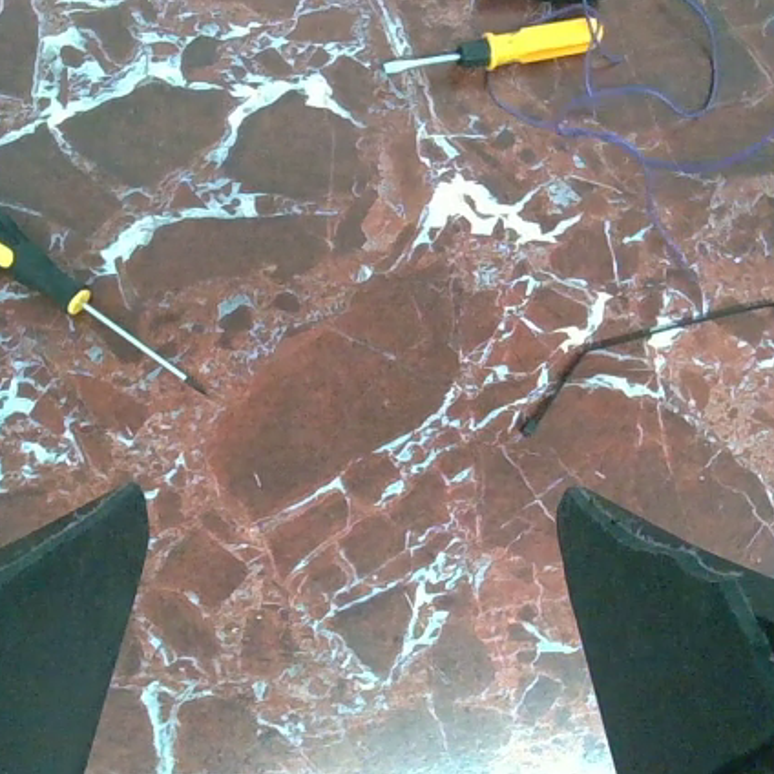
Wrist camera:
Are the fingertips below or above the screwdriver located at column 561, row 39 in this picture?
below
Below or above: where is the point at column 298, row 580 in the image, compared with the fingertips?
below
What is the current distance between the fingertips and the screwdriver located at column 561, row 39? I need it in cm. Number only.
35.5
